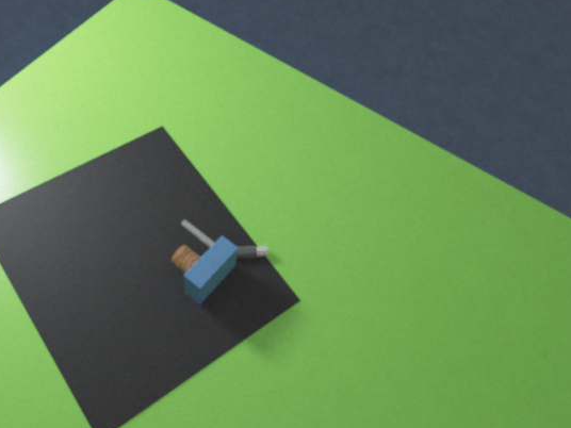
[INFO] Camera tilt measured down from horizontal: 59°
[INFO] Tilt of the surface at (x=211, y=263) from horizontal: 0°
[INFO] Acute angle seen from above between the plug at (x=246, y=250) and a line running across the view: 8°
